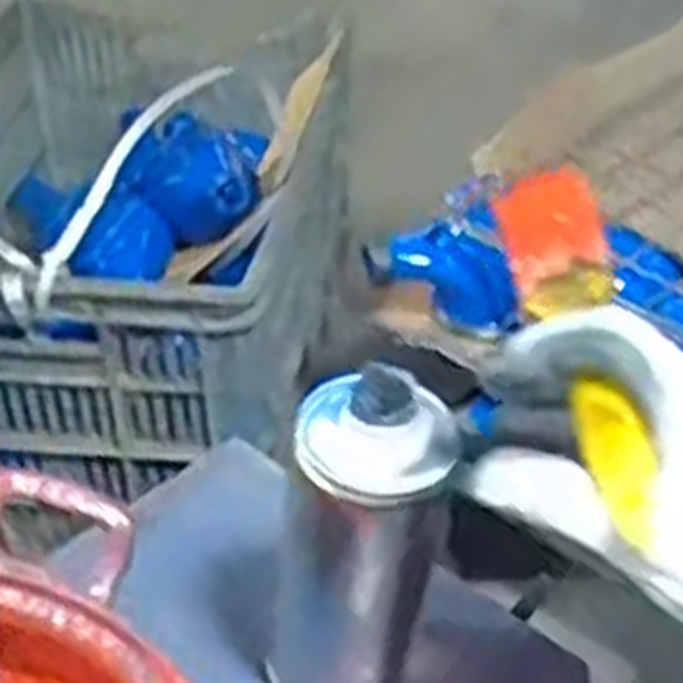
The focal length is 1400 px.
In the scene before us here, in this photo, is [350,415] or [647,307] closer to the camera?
[350,415]

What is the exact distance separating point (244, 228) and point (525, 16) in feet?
2.919

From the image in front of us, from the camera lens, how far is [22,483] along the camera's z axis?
0.567 metres

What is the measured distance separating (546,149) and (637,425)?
53.0 cm

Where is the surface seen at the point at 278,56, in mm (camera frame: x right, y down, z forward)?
(-57, -258, 1305)

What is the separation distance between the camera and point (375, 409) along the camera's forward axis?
1.747 ft

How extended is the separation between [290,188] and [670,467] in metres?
0.720

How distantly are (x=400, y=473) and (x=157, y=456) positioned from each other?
1.694 ft

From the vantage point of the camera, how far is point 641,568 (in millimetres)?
442

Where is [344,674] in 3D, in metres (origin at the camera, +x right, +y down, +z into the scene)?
(0.001, 0.151, 0.625)

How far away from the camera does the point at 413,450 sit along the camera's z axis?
1.737ft

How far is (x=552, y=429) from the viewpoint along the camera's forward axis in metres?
0.513

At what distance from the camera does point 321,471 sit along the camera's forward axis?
528 mm

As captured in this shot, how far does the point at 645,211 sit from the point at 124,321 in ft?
1.146

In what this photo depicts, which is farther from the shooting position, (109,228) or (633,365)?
(109,228)

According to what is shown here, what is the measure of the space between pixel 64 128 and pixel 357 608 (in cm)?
83.4

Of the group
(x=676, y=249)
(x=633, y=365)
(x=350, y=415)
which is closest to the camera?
(x=633, y=365)

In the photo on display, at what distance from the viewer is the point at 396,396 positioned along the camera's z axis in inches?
21.05

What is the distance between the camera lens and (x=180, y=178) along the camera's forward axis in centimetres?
118.0

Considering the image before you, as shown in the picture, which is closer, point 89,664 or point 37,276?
point 89,664

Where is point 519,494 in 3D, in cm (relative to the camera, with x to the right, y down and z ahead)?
(6.0, 5.2, 46.6)

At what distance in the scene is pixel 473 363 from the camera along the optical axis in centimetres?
92.8

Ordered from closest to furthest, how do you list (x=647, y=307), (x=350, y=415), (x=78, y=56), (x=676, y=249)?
1. (x=350, y=415)
2. (x=647, y=307)
3. (x=676, y=249)
4. (x=78, y=56)
